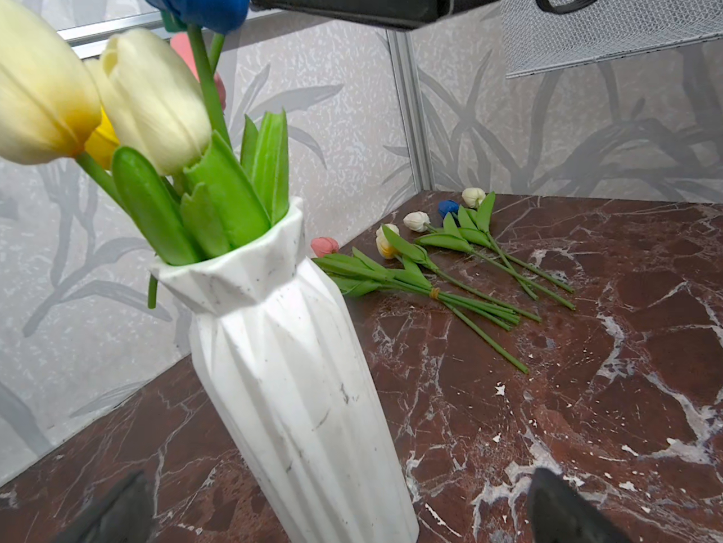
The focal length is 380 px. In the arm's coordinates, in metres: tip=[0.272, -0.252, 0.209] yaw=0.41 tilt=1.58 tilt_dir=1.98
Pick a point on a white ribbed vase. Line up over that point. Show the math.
White ribbed vase: pixel (299, 406)
Where the gripper would land: below the picture
Gap right in the picture ≈ -0.028 m
Gap up in the picture ≈ 0.069 m
Picture right, in the arm's axes = (cos(yaw), sin(yaw)) = (cos(0.41), sin(0.41)) = (0.917, 0.399)
Picture up, in the arm's axes = (-sin(yaw), cos(yaw)) = (-0.399, 0.917)
Move = gap right × picture right + gap up × picture up = -0.028 × (0.917, 0.399) + 0.069 × (-0.399, 0.917) = (-0.053, 0.052) m
New position = tip + move = (0.272, -0.252) + (-0.053, 0.052) = (0.219, -0.200) m
Length of the move = √((-0.053)² + 0.052²) = 0.074 m
Lined up already (within 0.02 m)? 0.074 ≥ 0.02, so no
